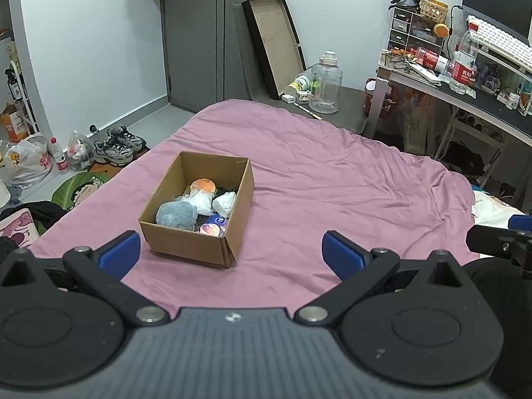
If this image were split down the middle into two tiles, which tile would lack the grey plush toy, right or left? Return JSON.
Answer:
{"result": "right"}
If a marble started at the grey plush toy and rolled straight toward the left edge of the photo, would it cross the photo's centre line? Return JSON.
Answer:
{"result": "no"}
